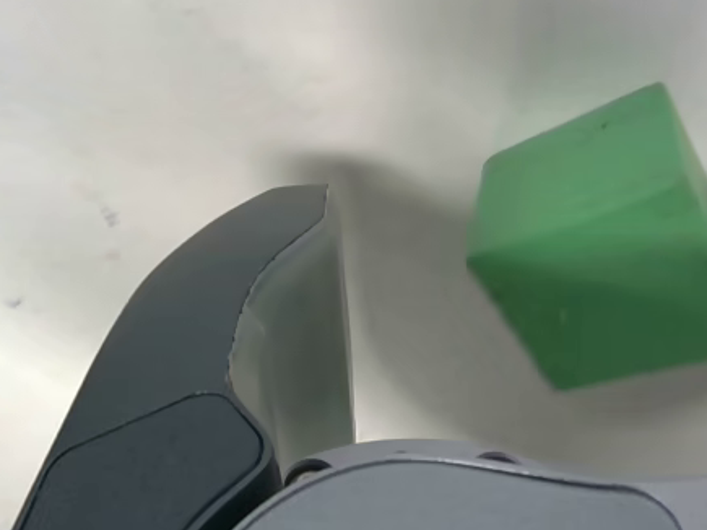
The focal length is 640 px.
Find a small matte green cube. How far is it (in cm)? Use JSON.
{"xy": [602, 252], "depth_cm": 10.7}
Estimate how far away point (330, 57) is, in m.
0.14
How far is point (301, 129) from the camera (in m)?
0.16
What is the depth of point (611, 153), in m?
0.12
